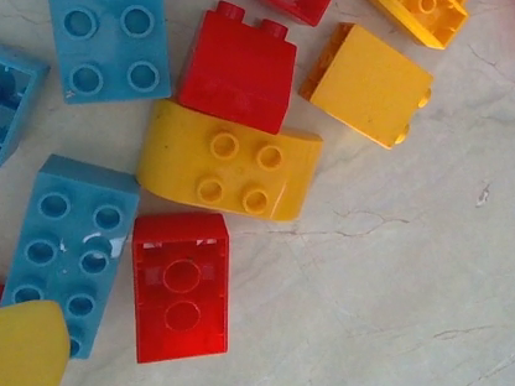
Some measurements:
[request] If the robot visits the red brick at <180, 286> first and then the blue brick at <71, 246>, which way does it travel between them, right or left? Format: JSON
[reply] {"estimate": "left"}
[request] If a robot sorting these two by position mixed up its rule and ordered them left-to-right instead of right-to-left, which comes first, the red brick at <180, 286> or the blue brick at <71, 246>? Format: JSON
[reply] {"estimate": "the blue brick"}
